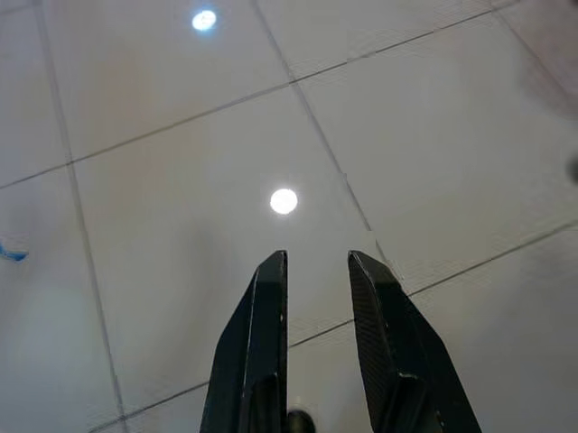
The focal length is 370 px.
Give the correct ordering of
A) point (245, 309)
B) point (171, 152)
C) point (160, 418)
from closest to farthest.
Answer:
point (245, 309) → point (160, 418) → point (171, 152)

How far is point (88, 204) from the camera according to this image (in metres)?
0.831

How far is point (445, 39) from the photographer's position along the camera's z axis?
908mm

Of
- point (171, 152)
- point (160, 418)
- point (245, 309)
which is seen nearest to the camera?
point (245, 309)

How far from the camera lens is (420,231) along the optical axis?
2.475 feet

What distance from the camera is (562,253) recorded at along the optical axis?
75.4 cm

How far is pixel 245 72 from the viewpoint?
91.0 cm

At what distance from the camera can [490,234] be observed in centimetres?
75.6

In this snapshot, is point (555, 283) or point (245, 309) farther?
point (555, 283)

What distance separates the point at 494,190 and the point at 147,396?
80.7cm

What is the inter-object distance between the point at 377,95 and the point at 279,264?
2.767 ft

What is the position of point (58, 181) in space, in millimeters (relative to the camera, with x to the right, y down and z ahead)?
(-538, -73, 857)

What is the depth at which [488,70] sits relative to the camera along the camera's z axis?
86.8cm

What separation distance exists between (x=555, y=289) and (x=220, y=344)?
883mm

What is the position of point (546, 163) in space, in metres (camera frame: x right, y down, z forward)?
(0.560, -0.107, 0.792)

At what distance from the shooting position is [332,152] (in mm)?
818

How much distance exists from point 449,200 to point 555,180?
237 mm

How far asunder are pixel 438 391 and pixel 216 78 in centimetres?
94.4

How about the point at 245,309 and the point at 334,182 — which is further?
the point at 334,182

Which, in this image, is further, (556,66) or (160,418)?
(556,66)

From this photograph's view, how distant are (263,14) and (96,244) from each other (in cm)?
71.8

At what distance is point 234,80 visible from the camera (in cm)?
90.3

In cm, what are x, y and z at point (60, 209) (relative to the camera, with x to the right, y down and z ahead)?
(-51.8, -0.8, 83.3)
